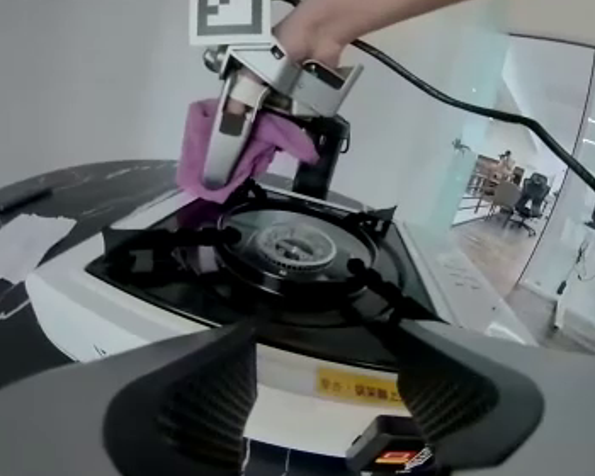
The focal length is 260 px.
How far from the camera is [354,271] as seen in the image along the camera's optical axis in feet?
0.539

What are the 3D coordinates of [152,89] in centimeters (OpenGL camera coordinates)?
(-43.4, 41.3, -62.5)

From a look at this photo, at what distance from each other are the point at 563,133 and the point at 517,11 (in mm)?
1376

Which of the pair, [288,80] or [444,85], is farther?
[444,85]

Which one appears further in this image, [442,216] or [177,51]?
[442,216]

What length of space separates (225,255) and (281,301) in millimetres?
46

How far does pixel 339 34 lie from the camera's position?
6.92 inches

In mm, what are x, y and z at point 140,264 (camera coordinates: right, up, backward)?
(-91, -17, -141)

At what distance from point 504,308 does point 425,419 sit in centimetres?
14.7

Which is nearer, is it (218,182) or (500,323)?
(500,323)

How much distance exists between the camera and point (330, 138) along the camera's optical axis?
411mm

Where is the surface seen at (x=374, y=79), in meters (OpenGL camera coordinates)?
(0.333, 0.699, -0.960)

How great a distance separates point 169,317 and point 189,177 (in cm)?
15.4

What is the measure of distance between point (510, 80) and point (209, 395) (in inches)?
136.82

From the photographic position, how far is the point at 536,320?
4.466 ft

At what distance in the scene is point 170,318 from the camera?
11.7 cm

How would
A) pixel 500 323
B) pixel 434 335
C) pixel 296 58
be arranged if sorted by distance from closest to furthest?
1. pixel 434 335
2. pixel 500 323
3. pixel 296 58

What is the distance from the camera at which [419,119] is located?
48.86 inches

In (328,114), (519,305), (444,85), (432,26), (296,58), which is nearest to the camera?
(296,58)

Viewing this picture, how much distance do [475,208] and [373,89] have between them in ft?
9.920

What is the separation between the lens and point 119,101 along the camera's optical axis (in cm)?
60.1

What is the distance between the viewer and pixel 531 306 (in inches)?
59.35

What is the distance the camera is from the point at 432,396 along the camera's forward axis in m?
0.069
